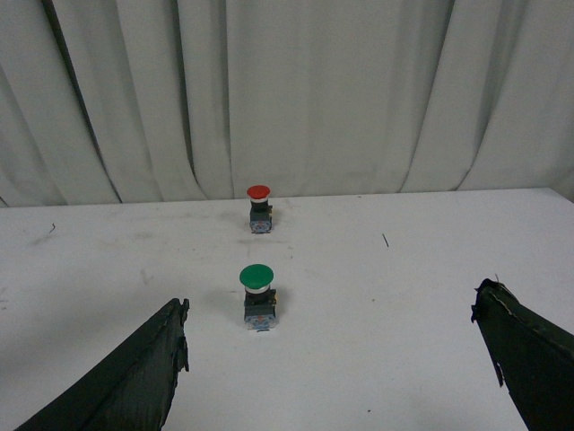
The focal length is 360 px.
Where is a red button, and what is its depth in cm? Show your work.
Pixel: (256, 192)
Edges: (247, 192), (269, 192)
Size in the image = 269 - 247 = 22 px
Physical size ≈ 3.7 cm
Depth = focal length * physical size / size in the image = 360 * 3.7 / 22 = 60.5 cm
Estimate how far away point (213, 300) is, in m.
0.48
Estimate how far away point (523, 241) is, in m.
0.57
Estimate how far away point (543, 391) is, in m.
0.08
